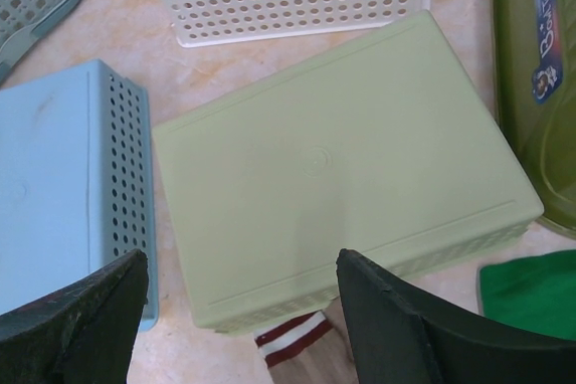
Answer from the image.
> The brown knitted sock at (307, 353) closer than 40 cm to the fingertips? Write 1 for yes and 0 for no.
1
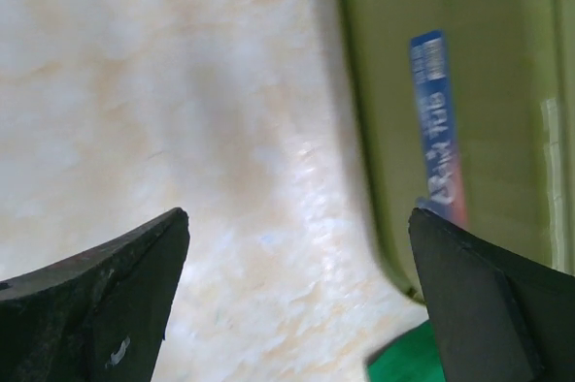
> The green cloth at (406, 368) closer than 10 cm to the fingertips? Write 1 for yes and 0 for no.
0
